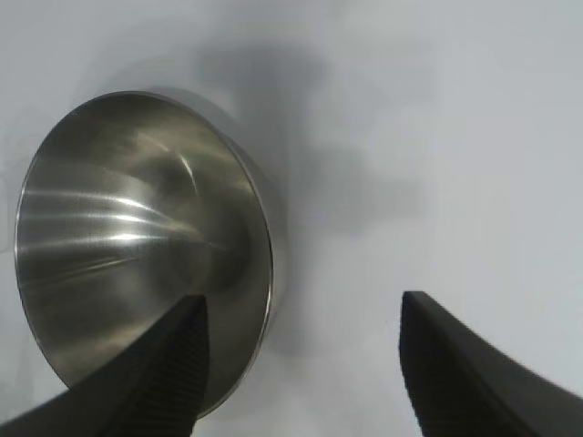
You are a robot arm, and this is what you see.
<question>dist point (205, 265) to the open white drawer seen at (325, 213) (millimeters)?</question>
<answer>Not in this picture.</answer>
